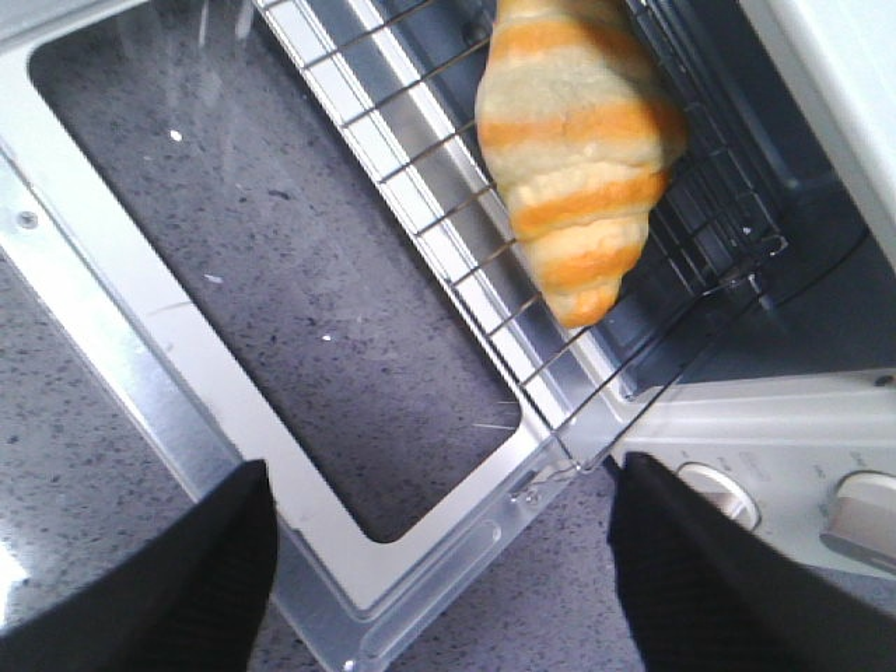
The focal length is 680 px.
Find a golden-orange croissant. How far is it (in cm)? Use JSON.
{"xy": [583, 133], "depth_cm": 22.7}
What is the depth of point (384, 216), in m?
0.320
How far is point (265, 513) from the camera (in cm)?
10.2
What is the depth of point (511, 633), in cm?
32.5
